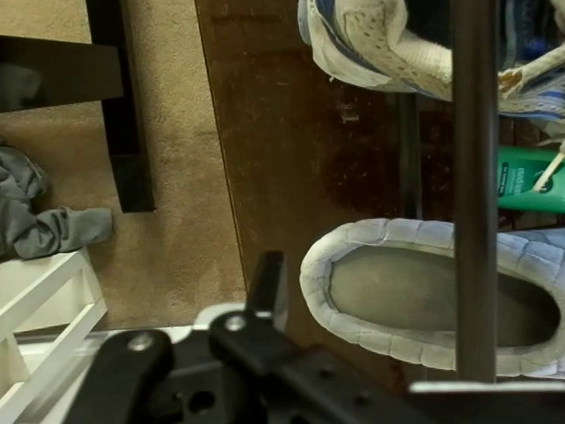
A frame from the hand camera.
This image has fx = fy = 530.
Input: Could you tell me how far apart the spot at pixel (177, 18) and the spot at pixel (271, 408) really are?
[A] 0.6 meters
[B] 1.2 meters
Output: B
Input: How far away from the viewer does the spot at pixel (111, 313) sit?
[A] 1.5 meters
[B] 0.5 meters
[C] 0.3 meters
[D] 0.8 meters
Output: A
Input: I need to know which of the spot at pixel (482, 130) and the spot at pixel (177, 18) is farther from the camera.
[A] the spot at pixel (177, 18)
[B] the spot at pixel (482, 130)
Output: A
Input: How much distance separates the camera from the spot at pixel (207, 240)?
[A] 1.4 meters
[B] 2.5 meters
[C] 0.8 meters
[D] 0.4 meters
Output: A
